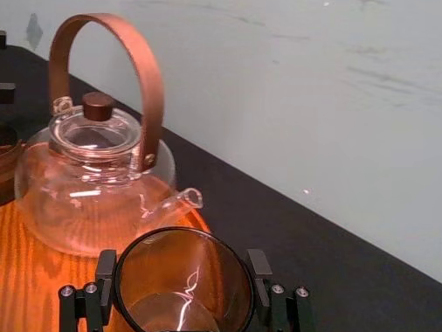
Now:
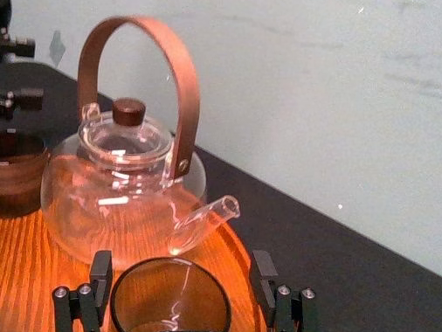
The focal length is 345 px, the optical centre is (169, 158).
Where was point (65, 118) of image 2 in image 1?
[40, 105]
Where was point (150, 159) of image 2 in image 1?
[119, 153]
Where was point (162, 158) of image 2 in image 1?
[130, 152]
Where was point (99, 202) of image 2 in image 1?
[70, 194]
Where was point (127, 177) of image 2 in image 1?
[97, 170]
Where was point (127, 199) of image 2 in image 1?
[97, 191]
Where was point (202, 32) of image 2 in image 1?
[176, 20]
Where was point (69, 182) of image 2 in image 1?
[41, 175]
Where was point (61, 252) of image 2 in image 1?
[36, 240]
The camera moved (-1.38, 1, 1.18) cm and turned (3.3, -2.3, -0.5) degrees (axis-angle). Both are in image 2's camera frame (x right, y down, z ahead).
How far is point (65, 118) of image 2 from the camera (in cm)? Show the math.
In image 1: (40, 105)
Lens distortion: small
With the camera's turn undone = (40, 105) rotated by (-3.3, 2.3, 0.5) degrees = (57, 125)
Disparity in x = 57 - 65 = -8 px, too small to triangulate
Estimated depth ≈ 53.9 cm
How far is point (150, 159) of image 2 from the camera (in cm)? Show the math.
In image 1: (119, 153)
Lens distortion: small
With the camera's turn undone = (119, 153) rotated by (-3.3, 2.3, 0.5) degrees = (133, 172)
Disparity in x = 133 - 150 = -17 px
Pixels from centre = 133 - 169 = -36 px
Depth = (focal length * move right - pixels from centre * move ahead) / disparity = (345 * (-1.38) - (-36) * 1.18) / (-17) = (-476.1 - (-42.48)) / (-17) = -433.62 / (-17) = 25.5 cm
